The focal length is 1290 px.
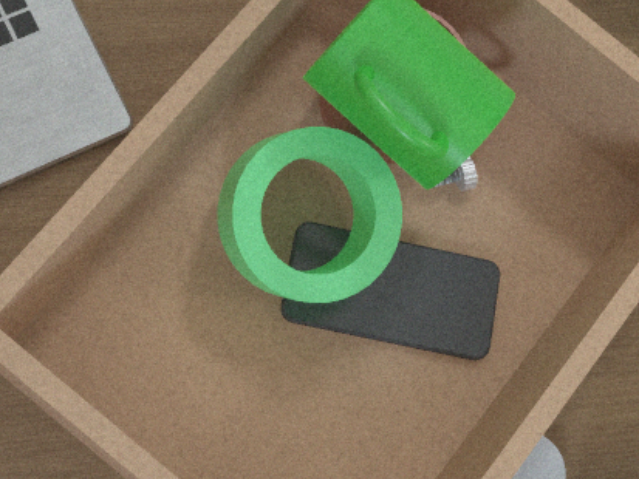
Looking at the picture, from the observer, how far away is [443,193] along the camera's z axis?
908 mm

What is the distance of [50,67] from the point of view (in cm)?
87.1

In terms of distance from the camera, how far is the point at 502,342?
35.12 inches

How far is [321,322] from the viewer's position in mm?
866

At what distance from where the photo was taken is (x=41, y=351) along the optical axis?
839 mm

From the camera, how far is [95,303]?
2.793 ft

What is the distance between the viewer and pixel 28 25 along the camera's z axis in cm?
87.3
